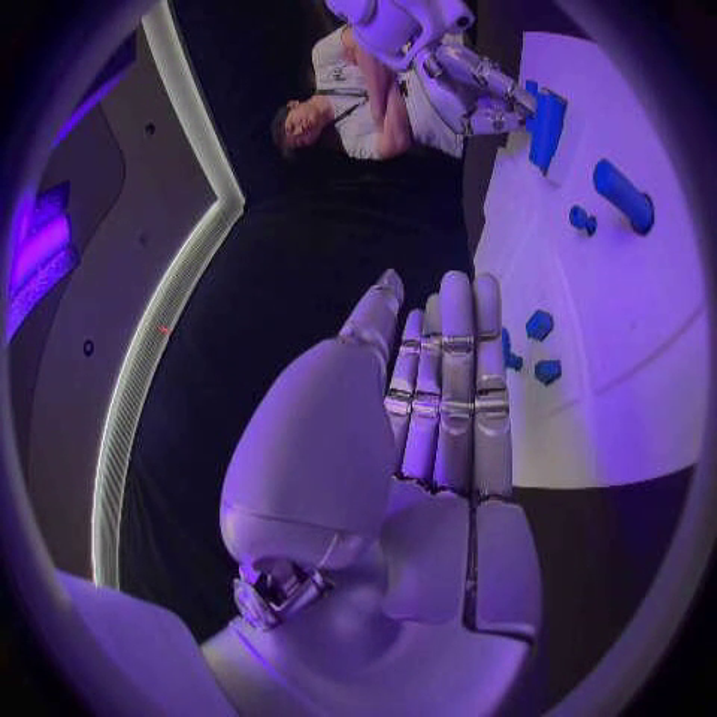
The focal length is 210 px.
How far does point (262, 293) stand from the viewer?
109.5cm

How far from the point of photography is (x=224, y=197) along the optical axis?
4.670 feet

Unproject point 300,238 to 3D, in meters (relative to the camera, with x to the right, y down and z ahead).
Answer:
(-0.403, -0.644, 1.228)

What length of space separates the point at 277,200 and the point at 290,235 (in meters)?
0.58

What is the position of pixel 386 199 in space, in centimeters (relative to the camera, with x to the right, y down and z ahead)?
(17.7, -89.7, 125.0)

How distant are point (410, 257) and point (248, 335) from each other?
3.086ft

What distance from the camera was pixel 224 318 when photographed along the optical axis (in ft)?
3.53

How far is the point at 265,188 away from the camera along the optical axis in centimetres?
153.5

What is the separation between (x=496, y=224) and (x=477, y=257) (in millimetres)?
145

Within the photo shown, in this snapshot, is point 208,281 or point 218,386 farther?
point 208,281

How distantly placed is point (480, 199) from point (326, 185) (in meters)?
1.46

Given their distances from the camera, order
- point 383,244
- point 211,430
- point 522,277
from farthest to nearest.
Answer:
point 383,244 > point 211,430 > point 522,277

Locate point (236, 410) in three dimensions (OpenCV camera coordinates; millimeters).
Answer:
(-601, 202, 854)

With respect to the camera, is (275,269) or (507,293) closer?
(507,293)

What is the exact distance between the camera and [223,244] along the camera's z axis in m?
1.43

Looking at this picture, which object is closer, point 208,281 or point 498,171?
point 498,171

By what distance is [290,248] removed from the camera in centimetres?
120.4

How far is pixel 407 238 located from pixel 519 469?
1.13 meters

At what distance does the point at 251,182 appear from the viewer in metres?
1.51

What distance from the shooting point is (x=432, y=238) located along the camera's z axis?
1054 mm

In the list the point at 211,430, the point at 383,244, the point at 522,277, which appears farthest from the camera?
the point at 383,244

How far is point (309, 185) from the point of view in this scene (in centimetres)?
145.5

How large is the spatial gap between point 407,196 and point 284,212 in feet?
3.15
